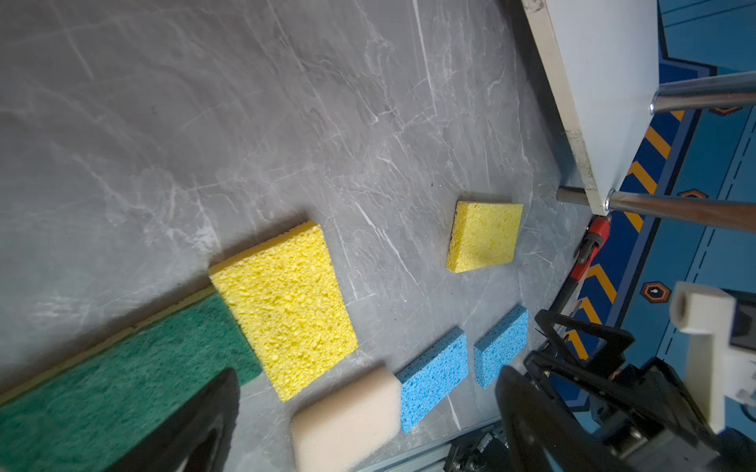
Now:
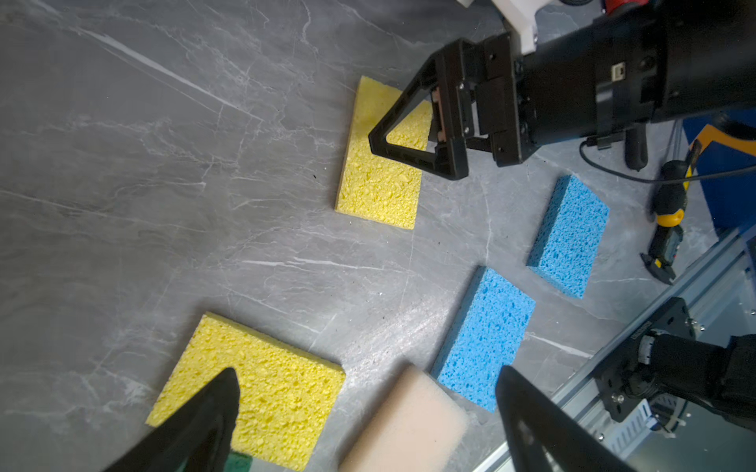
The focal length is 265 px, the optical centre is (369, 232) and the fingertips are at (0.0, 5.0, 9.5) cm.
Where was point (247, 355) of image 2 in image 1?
[320, 281]
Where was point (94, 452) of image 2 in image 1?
[128, 265]
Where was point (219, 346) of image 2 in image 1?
[310, 258]
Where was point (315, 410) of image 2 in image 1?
[324, 359]
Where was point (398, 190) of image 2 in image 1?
[460, 243]
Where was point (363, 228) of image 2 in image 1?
[428, 247]
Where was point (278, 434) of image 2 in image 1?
[291, 361]
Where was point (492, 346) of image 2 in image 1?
[434, 387]
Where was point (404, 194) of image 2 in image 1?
[460, 248]
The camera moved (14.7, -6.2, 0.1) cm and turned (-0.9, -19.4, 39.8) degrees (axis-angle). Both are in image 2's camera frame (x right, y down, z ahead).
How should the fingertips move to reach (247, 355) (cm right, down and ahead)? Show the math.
Match in image 1: (320, 281)
Lens distortion: small
With the camera's turn undone = (320, 281) rotated by (0.9, 19.4, -39.8) degrees = (446, 268)
Disparity in x = 446 − 247 = 199 px
Pixels from centre = 446 − 369 = 77 px
Depth = (focal length × move right − pixels from centre × move ahead) / disparity = (265 × 14.7 − 77 × 0.1) / 199 = (3895.5 − 7.7) / 199 = 3887.8 / 199 = 19.5 cm
Right of the camera ≈ -9.0 cm
Down from the camera ≈ 8.5 cm
Offset = (right, down, depth) − fingertips = (-9.0, 8.5, 19.5) − (0.0, 5.0, 9.5) = (-9.0, 3.5, 10.0) cm
Would the fingertips close on that exact spot? no
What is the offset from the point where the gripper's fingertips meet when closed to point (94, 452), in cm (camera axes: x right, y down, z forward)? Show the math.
Match in image 1: (128, 265)
Lens distortion: small
With the camera's turn undone = (128, 265) rotated by (0.9, 19.4, -39.8) degrees = (310, 349)
Disparity in x = 310 − 94 = 216 px
Pixels from centre = 310 − 369 = -59 px
Depth = (focal length × move right − pixels from centre × move ahead) / disparity = (265 × 14.7 − (-59) × 0.1) / 216 = (3895.5 − (-5.9)) / 216 = 3901.4 / 216 = 18.1 cm
Right of the camera ≈ -18.8 cm
Down from the camera ≈ 14.2 cm
Offset = (right, down, depth) − fingertips = (-18.8, 14.2, 18.1) − (0.0, 5.0, 9.5) = (-18.8, 9.2, 8.6) cm
Would the fingertips close on that exact spot? no
